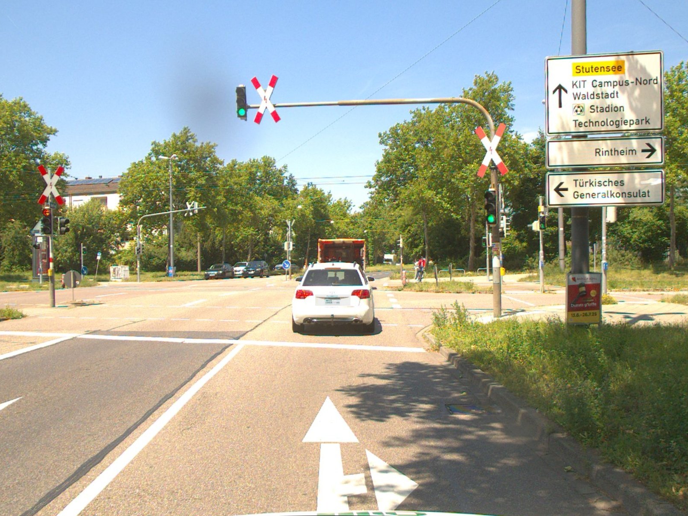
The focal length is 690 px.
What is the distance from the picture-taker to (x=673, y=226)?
47.5 meters

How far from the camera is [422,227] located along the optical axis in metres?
71.0

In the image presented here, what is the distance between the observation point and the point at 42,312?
2106 cm

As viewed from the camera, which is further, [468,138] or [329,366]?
[468,138]

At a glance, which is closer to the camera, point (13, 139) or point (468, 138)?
point (468, 138)

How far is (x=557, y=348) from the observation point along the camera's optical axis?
933 centimetres

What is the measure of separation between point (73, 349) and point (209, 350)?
238 cm

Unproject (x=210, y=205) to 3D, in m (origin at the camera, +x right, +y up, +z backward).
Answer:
(-13.55, 5.02, -69.97)

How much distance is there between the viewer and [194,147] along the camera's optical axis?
68468 mm

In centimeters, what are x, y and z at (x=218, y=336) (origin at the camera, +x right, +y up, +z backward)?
(-253, -150, -1397)

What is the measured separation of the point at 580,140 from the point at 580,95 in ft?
2.55

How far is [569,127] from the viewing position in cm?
1243

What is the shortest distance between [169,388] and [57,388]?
1.32 m

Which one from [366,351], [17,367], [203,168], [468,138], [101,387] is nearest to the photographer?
[101,387]

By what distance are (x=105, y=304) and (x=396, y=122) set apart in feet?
154

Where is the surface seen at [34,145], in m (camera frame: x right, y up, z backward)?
(-28.39, 9.81, -63.14)

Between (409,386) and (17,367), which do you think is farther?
(17,367)

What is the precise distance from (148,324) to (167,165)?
5664cm

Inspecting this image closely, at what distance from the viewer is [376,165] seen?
64.9 m

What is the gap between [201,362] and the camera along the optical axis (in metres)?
10.4

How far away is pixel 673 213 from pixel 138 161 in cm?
4944

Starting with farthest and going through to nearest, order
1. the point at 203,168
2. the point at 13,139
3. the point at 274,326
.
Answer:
the point at 203,168 → the point at 13,139 → the point at 274,326

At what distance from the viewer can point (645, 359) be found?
28.7 ft
